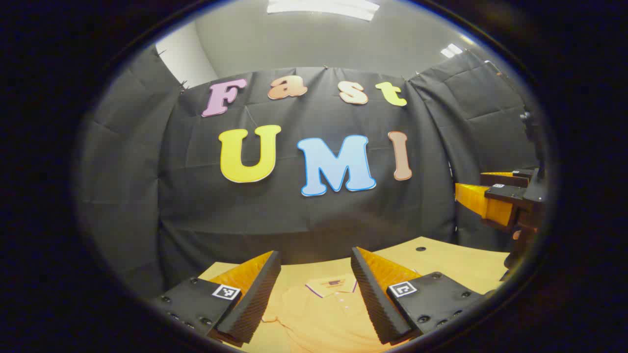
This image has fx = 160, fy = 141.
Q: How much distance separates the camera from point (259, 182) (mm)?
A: ~729 mm
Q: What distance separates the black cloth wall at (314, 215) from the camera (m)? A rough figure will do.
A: ~0.73 m
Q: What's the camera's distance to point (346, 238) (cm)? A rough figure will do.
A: ~73 cm
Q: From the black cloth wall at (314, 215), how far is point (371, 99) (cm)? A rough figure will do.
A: ~84 cm
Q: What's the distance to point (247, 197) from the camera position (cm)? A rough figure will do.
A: ~72 cm
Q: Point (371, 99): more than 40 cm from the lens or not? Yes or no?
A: yes
